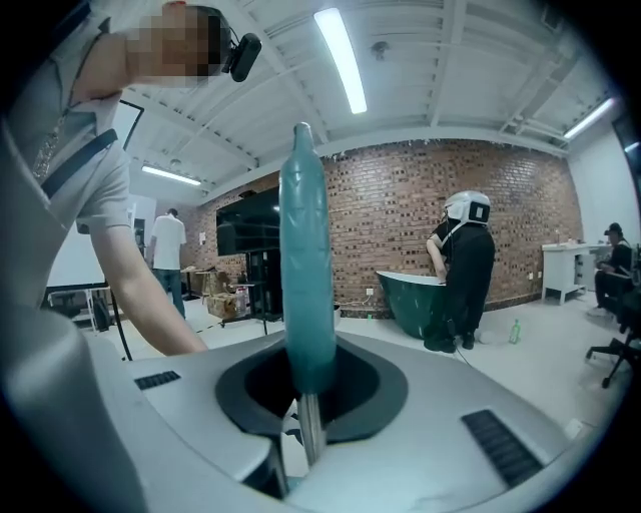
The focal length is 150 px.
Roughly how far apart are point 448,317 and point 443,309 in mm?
81

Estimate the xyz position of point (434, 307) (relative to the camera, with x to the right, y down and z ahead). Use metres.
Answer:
(1.022, 0.460, 1.078)

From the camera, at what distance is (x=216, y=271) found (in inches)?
107.21

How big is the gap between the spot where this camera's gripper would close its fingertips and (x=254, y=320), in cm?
224.3

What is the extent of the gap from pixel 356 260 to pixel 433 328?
1.164m

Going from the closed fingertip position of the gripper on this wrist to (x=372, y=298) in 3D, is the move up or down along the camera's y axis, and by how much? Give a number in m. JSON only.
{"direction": "down", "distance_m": 0.518}

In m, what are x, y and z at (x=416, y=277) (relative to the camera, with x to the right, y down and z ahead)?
(1.164, 0.268, 1.569)

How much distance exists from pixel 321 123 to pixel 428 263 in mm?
2344

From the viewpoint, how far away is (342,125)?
1.847 m

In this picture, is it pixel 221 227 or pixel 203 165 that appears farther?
pixel 203 165

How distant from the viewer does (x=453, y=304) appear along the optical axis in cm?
91.2

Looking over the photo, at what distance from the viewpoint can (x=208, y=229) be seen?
3126 millimetres

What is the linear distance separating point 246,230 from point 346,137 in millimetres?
1958

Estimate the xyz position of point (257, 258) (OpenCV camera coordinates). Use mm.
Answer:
(-759, 51, 1896)

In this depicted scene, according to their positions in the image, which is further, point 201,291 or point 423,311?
point 201,291

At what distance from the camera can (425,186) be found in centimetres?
158.2

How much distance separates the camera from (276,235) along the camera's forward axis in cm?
155.4

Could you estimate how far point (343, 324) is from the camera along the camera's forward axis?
5.844ft

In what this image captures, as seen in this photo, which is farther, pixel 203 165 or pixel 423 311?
pixel 203 165

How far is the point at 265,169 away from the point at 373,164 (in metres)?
1.834

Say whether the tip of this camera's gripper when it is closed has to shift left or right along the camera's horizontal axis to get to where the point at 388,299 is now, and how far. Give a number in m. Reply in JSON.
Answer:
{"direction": "right", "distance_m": 0.750}

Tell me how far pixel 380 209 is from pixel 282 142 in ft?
6.374

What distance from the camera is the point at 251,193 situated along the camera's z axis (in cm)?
179.6

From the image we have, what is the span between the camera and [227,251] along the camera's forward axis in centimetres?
184.1

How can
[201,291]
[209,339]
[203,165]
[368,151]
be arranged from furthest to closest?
[201,291] > [203,165] > [368,151] > [209,339]

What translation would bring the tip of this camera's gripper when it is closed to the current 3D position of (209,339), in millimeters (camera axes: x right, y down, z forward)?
(-1186, 902, 1252)

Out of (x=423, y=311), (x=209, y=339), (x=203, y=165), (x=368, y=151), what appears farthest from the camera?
(x=203, y=165)
